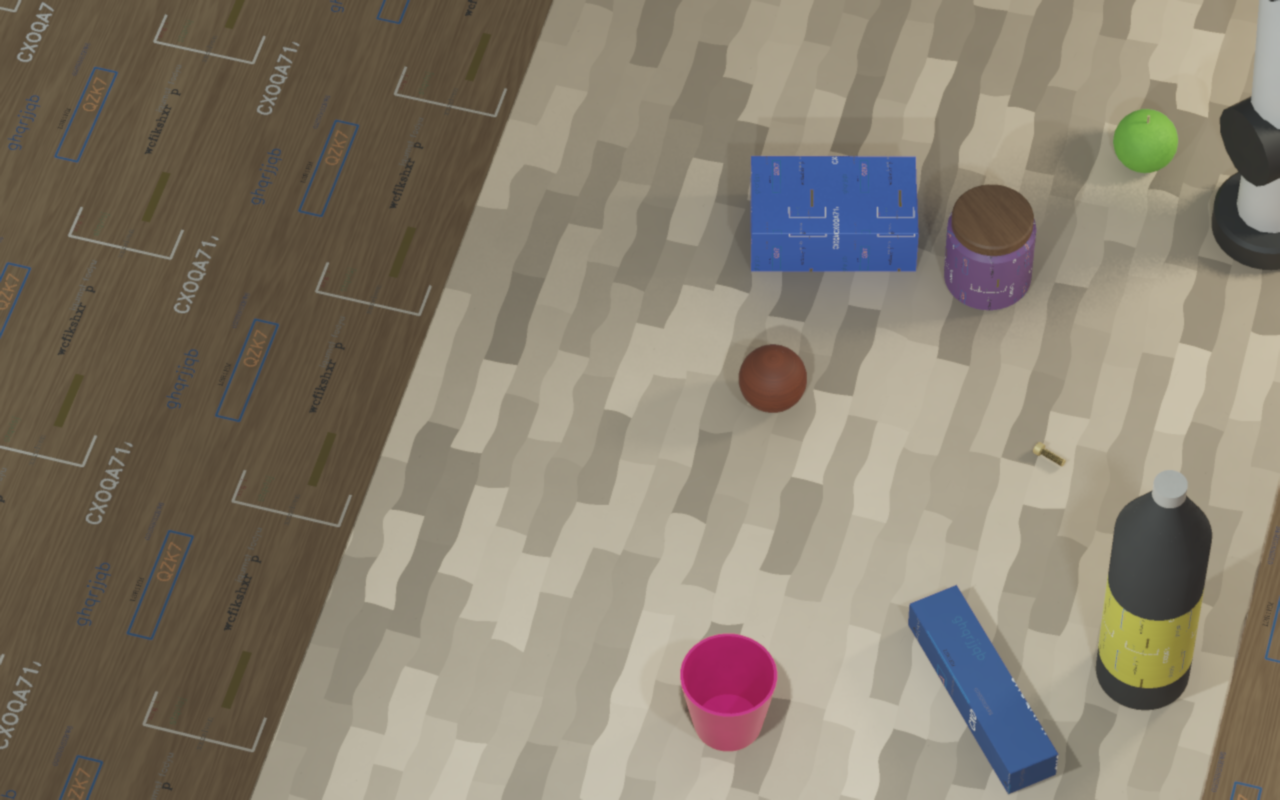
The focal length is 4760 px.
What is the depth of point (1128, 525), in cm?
424.5
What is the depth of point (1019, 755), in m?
4.357
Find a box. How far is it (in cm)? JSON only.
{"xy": [834, 213], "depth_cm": 468.6}
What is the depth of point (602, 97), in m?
4.852
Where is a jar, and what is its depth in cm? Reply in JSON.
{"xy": [990, 247], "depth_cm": 461.1}
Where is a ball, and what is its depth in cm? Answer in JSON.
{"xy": [772, 378], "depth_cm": 457.5}
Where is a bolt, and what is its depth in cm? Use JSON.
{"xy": [1048, 454], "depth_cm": 458.4}
